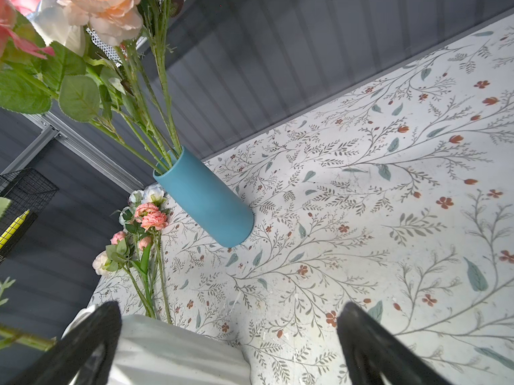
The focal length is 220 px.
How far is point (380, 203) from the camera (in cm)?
34.8
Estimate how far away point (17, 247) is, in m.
0.656
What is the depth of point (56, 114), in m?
0.789
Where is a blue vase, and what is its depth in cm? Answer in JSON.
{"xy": [202, 195], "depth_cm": 38.7}
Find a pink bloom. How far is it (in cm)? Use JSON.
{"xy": [153, 220], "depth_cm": 66.3}
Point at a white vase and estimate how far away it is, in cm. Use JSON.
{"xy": [166, 357], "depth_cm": 22.5}
